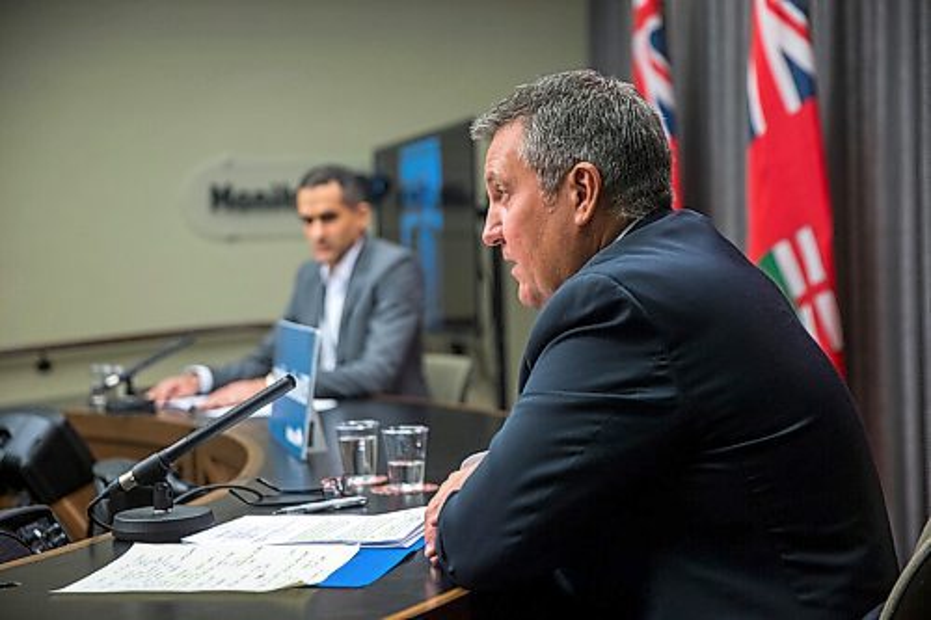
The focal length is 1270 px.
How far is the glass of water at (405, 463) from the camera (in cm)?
217.0
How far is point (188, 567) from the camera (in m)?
1.637
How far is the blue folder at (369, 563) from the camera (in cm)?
164.4
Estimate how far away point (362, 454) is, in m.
2.246
